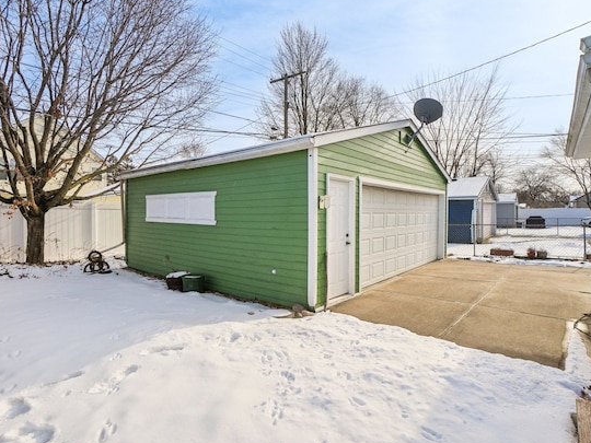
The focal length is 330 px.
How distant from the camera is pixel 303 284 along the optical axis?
5104mm

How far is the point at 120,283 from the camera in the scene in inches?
288

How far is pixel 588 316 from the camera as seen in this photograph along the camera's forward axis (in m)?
4.48

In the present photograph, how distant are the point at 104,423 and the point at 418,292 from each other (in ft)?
16.7

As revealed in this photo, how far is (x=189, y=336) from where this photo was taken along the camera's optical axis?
12.9 feet

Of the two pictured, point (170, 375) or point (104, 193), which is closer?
point (170, 375)

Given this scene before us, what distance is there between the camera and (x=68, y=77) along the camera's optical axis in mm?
8919

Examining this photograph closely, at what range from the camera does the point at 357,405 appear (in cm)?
254

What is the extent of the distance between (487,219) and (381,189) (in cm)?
1514

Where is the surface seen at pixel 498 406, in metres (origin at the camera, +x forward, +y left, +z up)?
(2.46, -1.54, -1.40)

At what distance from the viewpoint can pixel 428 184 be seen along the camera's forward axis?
29.4 feet

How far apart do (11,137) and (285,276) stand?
27.2 ft

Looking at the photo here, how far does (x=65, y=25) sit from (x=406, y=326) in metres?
10.4

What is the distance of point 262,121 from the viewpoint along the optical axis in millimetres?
19246

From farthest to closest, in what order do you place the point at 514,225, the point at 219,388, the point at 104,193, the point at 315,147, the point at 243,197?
the point at 514,225 > the point at 104,193 > the point at 243,197 > the point at 315,147 > the point at 219,388

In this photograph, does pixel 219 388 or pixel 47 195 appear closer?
pixel 219 388

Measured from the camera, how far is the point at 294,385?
284 centimetres

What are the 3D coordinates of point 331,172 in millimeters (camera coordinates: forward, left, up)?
(5258, -573, 780)

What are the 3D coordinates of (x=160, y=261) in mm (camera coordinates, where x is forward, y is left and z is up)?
(8205, 3212, -966)

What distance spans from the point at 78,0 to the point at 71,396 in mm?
9671

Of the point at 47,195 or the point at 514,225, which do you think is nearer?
the point at 47,195

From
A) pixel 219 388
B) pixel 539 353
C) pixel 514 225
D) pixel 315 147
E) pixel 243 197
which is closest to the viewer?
pixel 219 388

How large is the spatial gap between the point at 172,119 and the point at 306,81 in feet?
34.5
